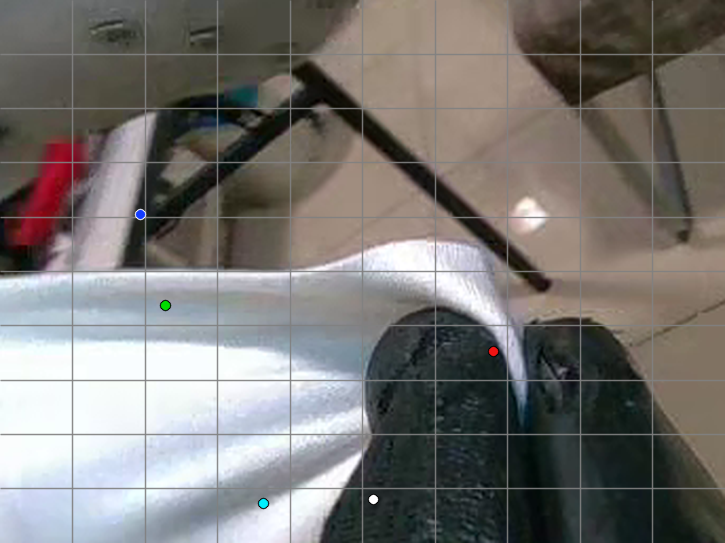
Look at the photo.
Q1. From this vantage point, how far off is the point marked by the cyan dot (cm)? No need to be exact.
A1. Close to 10 cm.

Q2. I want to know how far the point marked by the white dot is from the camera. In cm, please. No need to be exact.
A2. Approximately 6 cm.

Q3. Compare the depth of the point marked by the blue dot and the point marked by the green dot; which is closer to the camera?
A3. The point marked by the green dot.

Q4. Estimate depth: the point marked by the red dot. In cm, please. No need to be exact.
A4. It's about 8 cm away.

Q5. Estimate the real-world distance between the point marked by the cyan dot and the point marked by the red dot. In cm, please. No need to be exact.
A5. About 3 cm apart.

